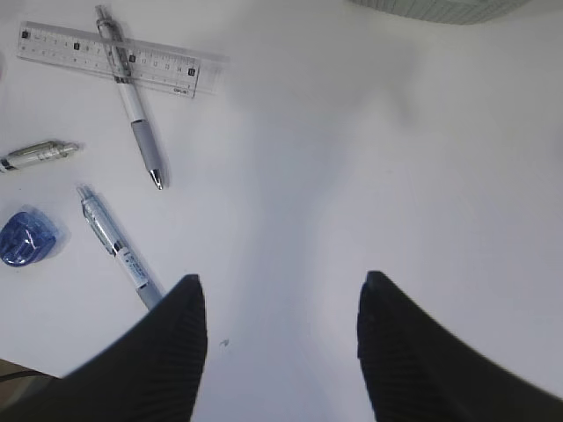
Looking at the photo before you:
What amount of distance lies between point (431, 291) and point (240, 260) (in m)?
0.147

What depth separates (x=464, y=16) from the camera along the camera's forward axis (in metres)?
0.277

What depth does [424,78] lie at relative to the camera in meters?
0.316

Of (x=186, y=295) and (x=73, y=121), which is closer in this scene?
(x=186, y=295)

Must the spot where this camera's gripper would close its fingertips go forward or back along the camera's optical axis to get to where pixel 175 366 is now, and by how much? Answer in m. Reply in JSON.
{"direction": "back", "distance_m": 0.031}

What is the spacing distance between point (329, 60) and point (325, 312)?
193mm

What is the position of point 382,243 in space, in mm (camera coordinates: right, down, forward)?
(75, 37, 327)

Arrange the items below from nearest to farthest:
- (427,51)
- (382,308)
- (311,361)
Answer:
(382,308) → (427,51) → (311,361)

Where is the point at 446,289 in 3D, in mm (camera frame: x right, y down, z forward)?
(122, 71, 324)

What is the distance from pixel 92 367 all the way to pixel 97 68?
1.046 ft

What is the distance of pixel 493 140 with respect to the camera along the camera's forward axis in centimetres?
31.3

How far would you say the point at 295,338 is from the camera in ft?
1.117

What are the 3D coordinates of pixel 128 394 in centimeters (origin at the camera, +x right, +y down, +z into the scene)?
(-2.3, 3.0, 6.6)

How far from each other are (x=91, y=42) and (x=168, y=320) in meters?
0.316

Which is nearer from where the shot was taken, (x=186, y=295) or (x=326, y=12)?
(x=186, y=295)

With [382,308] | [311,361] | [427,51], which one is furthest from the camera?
[311,361]

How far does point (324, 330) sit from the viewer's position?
337 millimetres

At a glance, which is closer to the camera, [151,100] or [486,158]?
[486,158]

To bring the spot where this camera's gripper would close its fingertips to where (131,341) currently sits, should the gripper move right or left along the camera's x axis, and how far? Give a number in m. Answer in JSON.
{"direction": "left", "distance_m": 0.028}

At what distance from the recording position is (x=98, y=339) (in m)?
0.362

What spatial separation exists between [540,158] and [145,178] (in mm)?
296

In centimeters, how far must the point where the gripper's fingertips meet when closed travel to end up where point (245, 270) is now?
22.5

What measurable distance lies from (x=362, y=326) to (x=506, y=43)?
0.908ft

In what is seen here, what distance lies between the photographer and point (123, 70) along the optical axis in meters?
0.334

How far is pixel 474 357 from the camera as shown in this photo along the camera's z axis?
77 millimetres

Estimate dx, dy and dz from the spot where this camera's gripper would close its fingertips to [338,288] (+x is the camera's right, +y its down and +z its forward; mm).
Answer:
(44, 47, 213)

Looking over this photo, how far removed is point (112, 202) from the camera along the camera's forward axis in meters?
0.352
